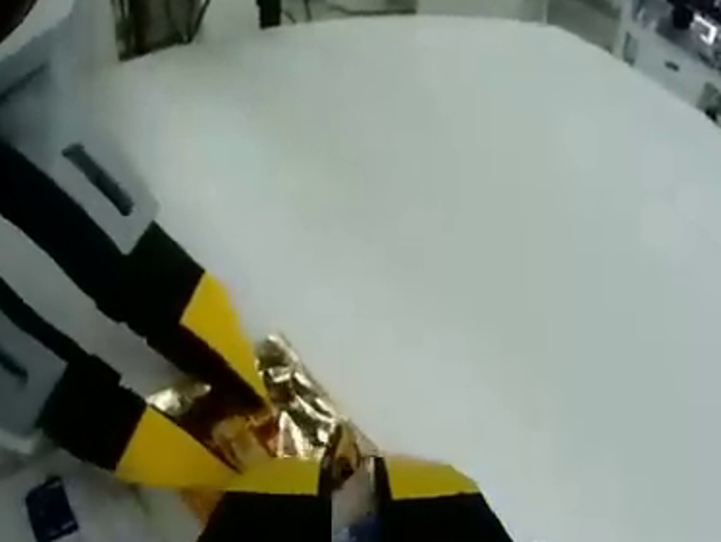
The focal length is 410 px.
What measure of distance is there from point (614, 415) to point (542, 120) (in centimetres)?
28.5

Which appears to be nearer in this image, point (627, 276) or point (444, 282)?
point (444, 282)

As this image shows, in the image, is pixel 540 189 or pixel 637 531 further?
pixel 540 189

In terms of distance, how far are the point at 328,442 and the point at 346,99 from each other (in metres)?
0.264

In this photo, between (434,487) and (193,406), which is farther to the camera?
(193,406)

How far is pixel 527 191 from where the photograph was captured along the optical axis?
9.93 inches

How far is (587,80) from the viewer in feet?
1.595

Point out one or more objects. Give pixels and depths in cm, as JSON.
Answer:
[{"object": "small dark label", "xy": [51, 512], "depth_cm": 9.5}, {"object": "gold foil wrapper", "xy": [282, 398], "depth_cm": 14.0}, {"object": "worktop", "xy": [556, 251], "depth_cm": 21.6}]

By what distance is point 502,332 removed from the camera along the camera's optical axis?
0.174 metres

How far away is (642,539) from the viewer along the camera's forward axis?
11.0cm

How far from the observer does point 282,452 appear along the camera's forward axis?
12.7cm

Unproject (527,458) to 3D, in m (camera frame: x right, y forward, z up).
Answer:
(0.064, 0.136, -0.072)

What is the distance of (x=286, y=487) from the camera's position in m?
0.084

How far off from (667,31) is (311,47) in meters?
4.202

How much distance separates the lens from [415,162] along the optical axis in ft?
0.834

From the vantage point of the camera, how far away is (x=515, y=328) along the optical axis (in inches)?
6.95

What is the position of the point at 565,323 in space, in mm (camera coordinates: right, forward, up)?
(101, 182, -25)

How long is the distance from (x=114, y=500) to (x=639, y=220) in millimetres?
351
